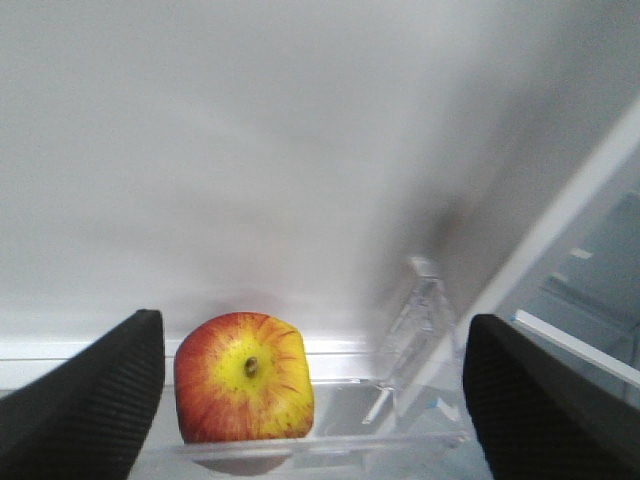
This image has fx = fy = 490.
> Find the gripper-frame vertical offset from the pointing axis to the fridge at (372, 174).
up by 1.2cm
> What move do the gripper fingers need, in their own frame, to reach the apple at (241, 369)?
left by 3.3cm / down by 6.8cm / forward by 7.9cm
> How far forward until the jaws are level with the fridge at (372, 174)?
roughly 11.3cm
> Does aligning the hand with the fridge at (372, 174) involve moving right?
yes
